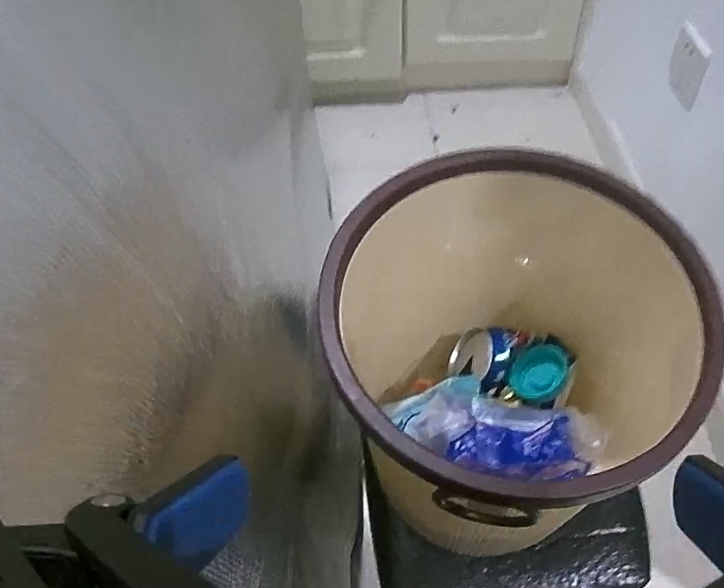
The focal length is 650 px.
<question>Point (280, 90) or the crushed blue can at (488, 350), which one's closer?</question>
<answer>crushed blue can at (488, 350)</answer>
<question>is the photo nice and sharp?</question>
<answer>not really, it's a bit soft and grainy.</answer>
<question>How much depth separates point (209, 518) from the teal lid at (536, 372) in cm?</question>
<answer>41.8</answer>
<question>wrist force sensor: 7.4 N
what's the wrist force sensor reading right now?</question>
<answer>it's reading 7.4 N.</answer>
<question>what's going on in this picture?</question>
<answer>a gripper camera looks down at a beige bin with a dark brown rim holding some rubbish, next to a shiny grey surface in a room with white walls and a pale floor.</answer>
<question>Can you tell how much farther the camera is from point (570, 585) than from point (204, 370) in cm?</question>
<answer>20.1</answer>
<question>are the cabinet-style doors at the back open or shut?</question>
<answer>they look shut.</answer>
